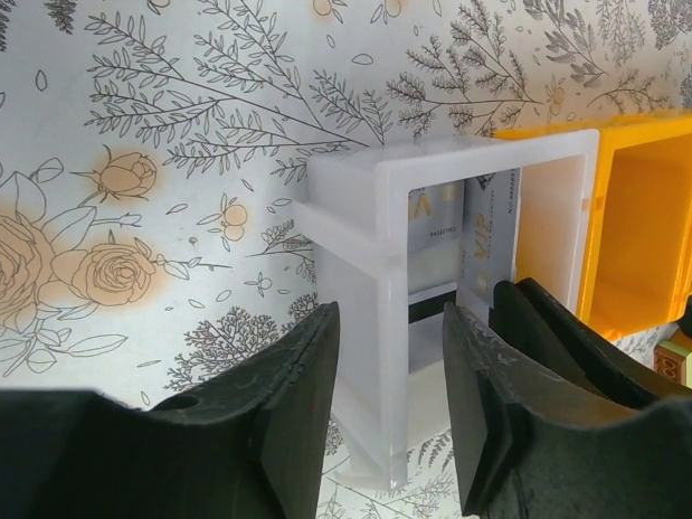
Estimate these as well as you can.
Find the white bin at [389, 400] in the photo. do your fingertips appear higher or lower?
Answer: higher
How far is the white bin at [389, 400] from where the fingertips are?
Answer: 5.8 cm
